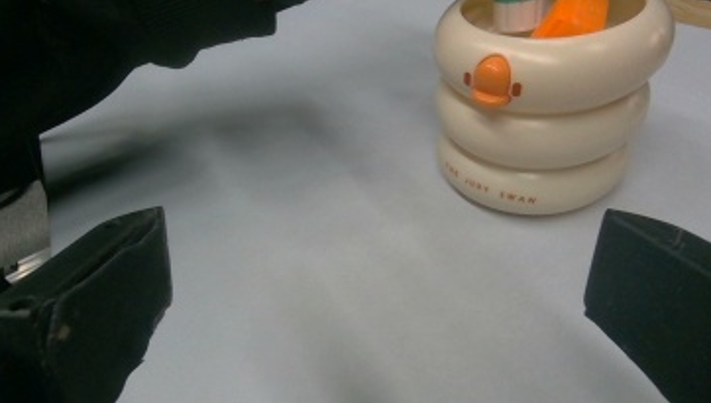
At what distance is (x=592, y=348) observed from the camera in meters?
0.18

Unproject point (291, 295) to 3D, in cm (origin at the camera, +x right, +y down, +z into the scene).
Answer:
(-3.4, 5.0, 22.5)

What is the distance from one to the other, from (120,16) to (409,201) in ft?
0.62

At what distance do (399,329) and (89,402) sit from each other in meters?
0.16

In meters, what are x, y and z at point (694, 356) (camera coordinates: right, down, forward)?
(0.050, 0.023, 0.066)

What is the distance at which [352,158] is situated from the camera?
301 millimetres

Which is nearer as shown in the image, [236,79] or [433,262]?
[433,262]

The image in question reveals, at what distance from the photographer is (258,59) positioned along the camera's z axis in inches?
17.43

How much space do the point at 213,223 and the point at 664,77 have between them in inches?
13.00

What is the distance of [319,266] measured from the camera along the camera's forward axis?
23.7cm

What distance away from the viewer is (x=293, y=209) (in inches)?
10.73

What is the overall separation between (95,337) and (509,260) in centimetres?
19.8

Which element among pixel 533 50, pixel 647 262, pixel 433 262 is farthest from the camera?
pixel 433 262

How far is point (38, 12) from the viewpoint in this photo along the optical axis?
223mm

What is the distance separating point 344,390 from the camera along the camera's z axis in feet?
0.61

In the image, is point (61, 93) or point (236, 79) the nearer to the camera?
point (61, 93)

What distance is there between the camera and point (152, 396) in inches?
7.72

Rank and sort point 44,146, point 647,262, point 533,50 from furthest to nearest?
point 44,146
point 533,50
point 647,262

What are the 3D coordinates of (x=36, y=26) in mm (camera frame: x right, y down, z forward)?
(-178, -98, 227)

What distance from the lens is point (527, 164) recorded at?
0.21 m

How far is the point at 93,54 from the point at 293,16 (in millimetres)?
317

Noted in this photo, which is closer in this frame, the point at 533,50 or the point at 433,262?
the point at 533,50

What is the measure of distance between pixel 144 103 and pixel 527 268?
1.242 ft
